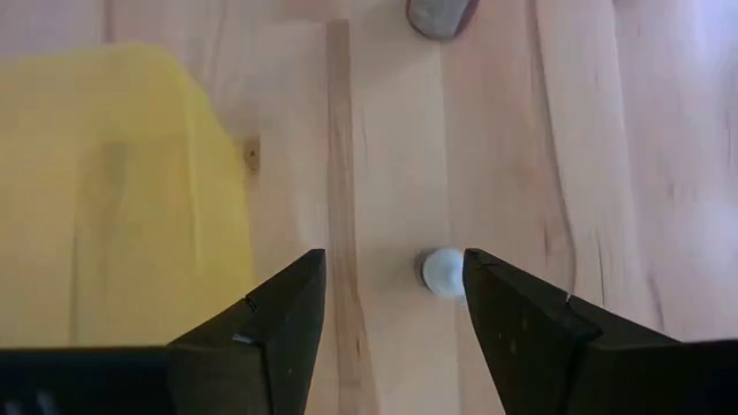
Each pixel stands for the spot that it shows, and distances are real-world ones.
how far is it the spot at pixel x=133, y=163 to the spot at pixel x=374, y=77
About 12.2 centimeters, straight-line.
I want to know how far the spot at pixel x=694, y=287 is from the camera.
It's roughly 17.2 centimeters from the lens.
How far away from the viewer does the spot at pixel x=275, y=181 sit?
I'd say 17.7 centimeters.
Tell me how far into the scene the spot at pixel x=632, y=121 sits, measured from the camera.
Around 18.1 centimeters.
From the camera, how far is the spot at pixel x=22, y=17?
It's 18.6 centimeters away.
